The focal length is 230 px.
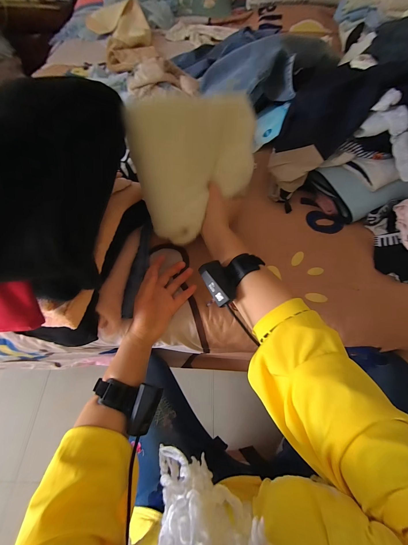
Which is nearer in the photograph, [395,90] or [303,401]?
[303,401]

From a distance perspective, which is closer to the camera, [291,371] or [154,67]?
[291,371]

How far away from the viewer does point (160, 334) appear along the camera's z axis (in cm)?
42.2

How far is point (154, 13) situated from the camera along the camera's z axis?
1023mm

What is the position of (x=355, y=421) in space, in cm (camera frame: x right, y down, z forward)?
(13.5, 13.3, 20.3)

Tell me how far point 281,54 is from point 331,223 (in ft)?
1.477

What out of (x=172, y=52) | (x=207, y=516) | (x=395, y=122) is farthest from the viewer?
(x=172, y=52)

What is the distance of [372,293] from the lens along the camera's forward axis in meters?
0.434

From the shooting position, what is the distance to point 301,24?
3.294 feet

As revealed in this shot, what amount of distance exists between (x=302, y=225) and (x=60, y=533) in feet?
1.971

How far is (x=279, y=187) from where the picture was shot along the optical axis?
0.531 metres

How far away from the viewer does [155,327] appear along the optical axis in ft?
1.336

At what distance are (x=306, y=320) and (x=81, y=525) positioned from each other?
34.8 centimetres

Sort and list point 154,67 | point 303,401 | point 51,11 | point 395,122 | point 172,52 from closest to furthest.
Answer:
1. point 303,401
2. point 395,122
3. point 154,67
4. point 172,52
5. point 51,11

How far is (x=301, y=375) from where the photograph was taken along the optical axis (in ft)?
0.833

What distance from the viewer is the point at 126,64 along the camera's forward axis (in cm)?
90.7

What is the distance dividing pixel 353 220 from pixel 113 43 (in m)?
1.107

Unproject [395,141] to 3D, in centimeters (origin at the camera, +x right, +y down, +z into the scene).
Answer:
(35.4, -24.1, 42.1)

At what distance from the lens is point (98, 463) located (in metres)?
0.294

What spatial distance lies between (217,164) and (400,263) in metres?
0.406

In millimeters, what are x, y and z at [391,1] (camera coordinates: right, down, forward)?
(645, -931, 782)

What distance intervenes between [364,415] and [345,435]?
2.4 cm

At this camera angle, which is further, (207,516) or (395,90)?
(395,90)
